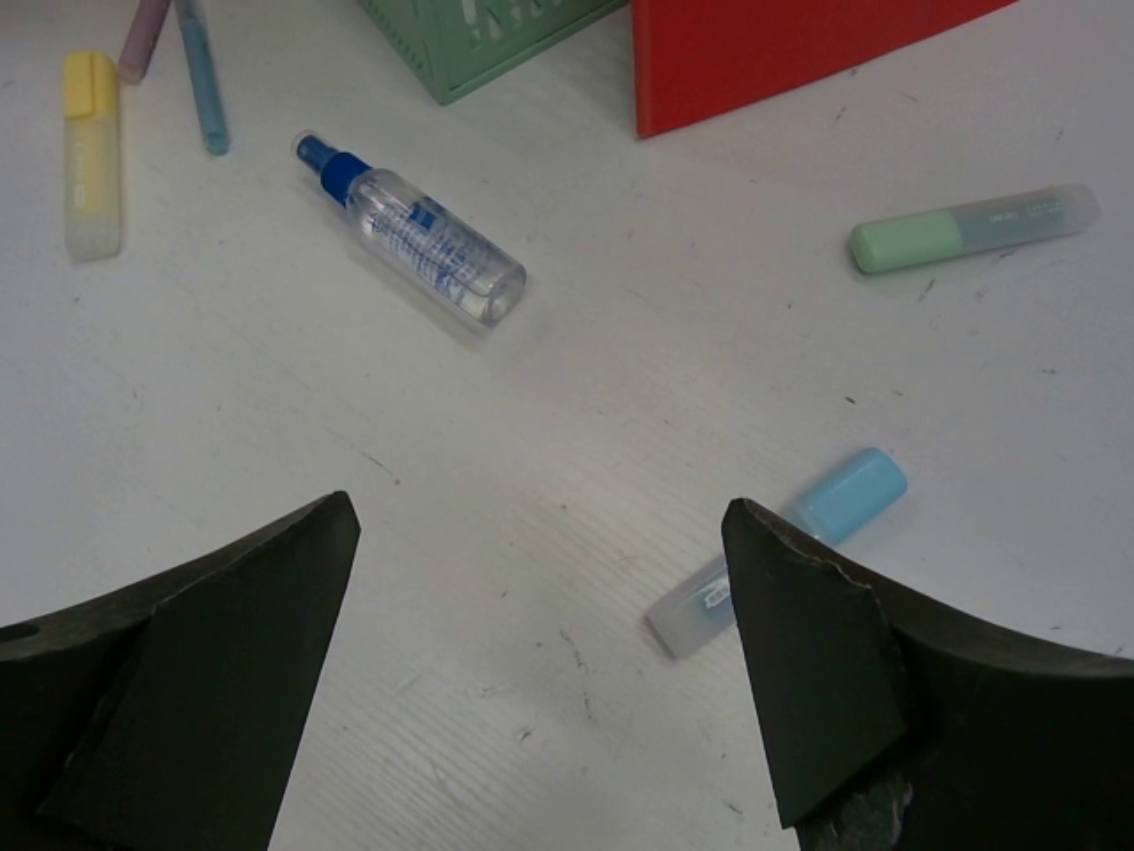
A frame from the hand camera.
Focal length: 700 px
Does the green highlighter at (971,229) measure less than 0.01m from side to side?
No.

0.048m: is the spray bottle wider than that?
No.

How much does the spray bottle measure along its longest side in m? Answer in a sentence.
The object referred to as the spray bottle is roughly 0.132m long.

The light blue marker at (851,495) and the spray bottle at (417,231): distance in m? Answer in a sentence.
The vector from the light blue marker to the spray bottle has a length of 0.214m.

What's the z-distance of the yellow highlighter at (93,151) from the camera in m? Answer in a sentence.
Along the camera's viewing axis, the yellow highlighter at (93,151) is 0.338m out.

